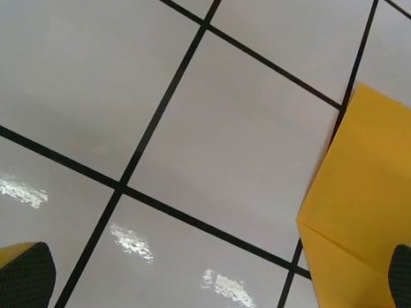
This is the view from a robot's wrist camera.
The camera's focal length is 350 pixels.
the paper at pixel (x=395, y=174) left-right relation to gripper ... right
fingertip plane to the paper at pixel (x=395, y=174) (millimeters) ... 117
